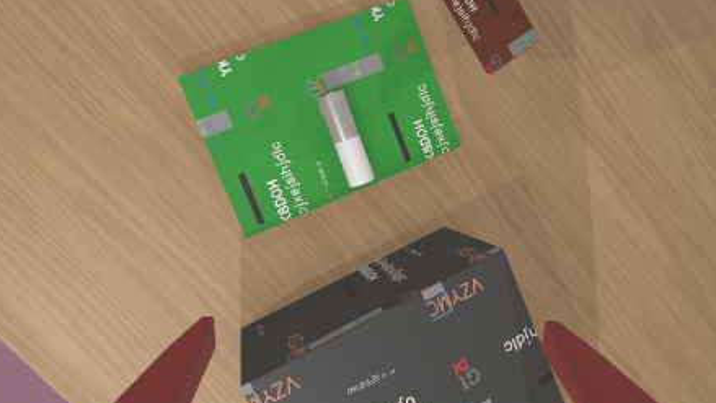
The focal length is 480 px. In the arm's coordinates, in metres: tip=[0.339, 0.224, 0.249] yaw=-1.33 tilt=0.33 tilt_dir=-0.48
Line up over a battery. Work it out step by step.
Battery: at (346, 137)
Going straight down, the gripper lands at: (301, 229)
Offset right in the picture ~ 0.026 m
Offset up in the picture ~ 0.067 m
Picture right, in the arm's axes = (cos(yaw), sin(yaw)) = (cos(-1.33), sin(-1.33)) = (0.238, -0.971)
Picture up, in the arm's axes = (-sin(yaw), cos(yaw)) = (0.971, 0.238)
Move = offset right * picture right + offset up * picture up = 0.026 * (0.238, -0.971) + 0.067 * (0.971, 0.238) = (0.071, -0.009) m
Target = tip + move = (0.339, 0.224) + (0.071, -0.009) = (0.410, 0.215) m
Distance to move = sqrt(0.071**2 + (-0.009)**2) = 0.072 m
Already lined up (within 0.02 m)? 0.072 >= 0.02, so no
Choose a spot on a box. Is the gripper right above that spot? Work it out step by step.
Box: at (411, 374)
Going straight down, the gripper lands at: (301, 229)
Offset right in the picture ~ 0.054 m
Offset up in the picture ~ -0.071 m
Picture right, in the arm's axes = (cos(yaw), sin(yaw)) = (cos(-1.33), sin(-1.33)) = (0.238, -0.971)
Picture up, in the arm's axes = (-sin(yaw), cos(yaw)) = (0.971, 0.238)
Move = offset right * picture right + offset up * picture up = 0.054 * (0.238, -0.971) + (-0.071) * (0.971, 0.238) = (-0.056, -0.069) m
Target = tip + move = (0.339, 0.224) + (-0.056, -0.069) = (0.283, 0.155) m
Distance to move = sqrt((-0.056)**2 + (-0.069)**2) = 0.089 m
Lined up (within 0.02 m)? 0.089 >= 0.02, so no
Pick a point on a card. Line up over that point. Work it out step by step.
Card: at (486, 10)
Going straight down, the gripper lands at: (301, 229)
Offset right in the picture ~ 0.143 m
Offset up in the picture ~ 0.169 m
Picture right, in the arm's axes = (cos(yaw), sin(yaw)) = (cos(-1.33), sin(-1.33)) = (0.238, -0.971)
Picture up, in the arm's axes = (-sin(yaw), cos(yaw)) = (0.971, 0.238)
Move = offset right * picture right + offset up * picture up = 0.143 * (0.238, -0.971) + 0.169 * (0.971, 0.238) = (0.198, -0.099) m
Target = tip + move = (0.339, 0.224) + (0.198, -0.099) = (0.537, 0.125) m
Distance to move = sqrt(0.198**2 + (-0.099)**2) = 0.221 m
Already lined up (within 0.02 m)? 0.221 >= 0.02, so no
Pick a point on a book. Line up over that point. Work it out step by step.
Book: at (287, 124)
Going straight down, the gripper lands at: (301, 229)
Offset right in the picture ~ -0.011 m
Offset up in the picture ~ 0.076 m
Picture right, in the arm's axes = (cos(yaw), sin(yaw)) = (cos(-1.33), sin(-1.33)) = (0.238, -0.971)
Picture up, in the arm's axes = (-sin(yaw), cos(yaw)) = (0.971, 0.238)
Move = offset right * picture right + offset up * picture up = -0.011 * (0.238, -0.971) + 0.076 * (0.971, 0.238) = (0.071, 0.029) m
Target = tip + move = (0.339, 0.224) + (0.071, 0.029) = (0.410, 0.253) m
Distance to move = sqrt(0.071**2 + 0.029**2) = 0.077 m
Already lined up (within 0.02 m)? 0.077 >= 0.02, so no
